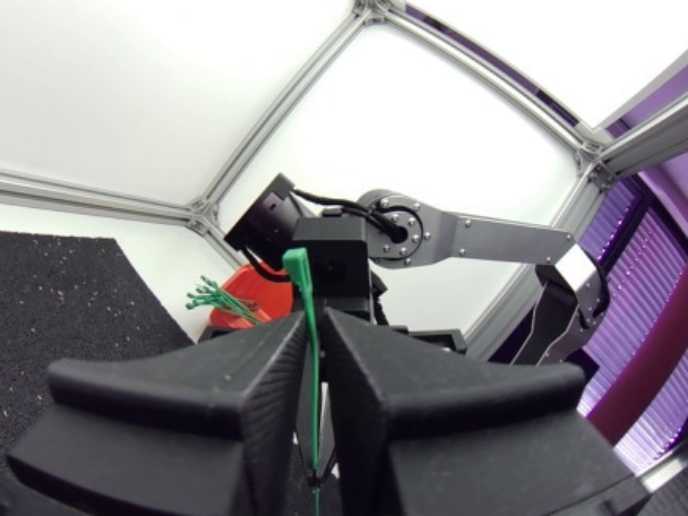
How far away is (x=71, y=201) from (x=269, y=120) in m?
0.522

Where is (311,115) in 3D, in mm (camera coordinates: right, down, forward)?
(-79, -358, 851)

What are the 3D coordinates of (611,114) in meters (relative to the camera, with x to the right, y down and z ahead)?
(0.556, -0.270, 0.536)

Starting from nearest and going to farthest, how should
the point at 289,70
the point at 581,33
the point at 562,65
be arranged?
the point at 581,33
the point at 562,65
the point at 289,70

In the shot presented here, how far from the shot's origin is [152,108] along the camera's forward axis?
54.6 centimetres

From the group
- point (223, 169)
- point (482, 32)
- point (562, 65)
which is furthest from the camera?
point (223, 169)

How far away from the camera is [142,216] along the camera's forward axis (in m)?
0.682

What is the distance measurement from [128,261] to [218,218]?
0.416m

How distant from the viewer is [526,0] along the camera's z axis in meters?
0.458

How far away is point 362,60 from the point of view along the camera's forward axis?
0.819 meters

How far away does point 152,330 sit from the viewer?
431 mm

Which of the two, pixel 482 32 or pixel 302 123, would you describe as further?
pixel 302 123

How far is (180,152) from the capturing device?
27.43 inches

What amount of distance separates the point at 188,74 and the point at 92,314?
1.523ft

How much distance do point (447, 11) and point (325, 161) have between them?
1.548 ft

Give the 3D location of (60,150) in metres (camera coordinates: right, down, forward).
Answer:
(-0.464, -0.165, 0.433)

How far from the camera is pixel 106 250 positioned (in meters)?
0.480

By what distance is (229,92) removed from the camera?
2.254 feet

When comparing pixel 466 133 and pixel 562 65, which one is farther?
pixel 466 133

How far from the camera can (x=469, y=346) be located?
74.8cm

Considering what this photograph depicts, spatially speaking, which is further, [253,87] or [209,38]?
[253,87]

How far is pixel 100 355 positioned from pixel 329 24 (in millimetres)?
868
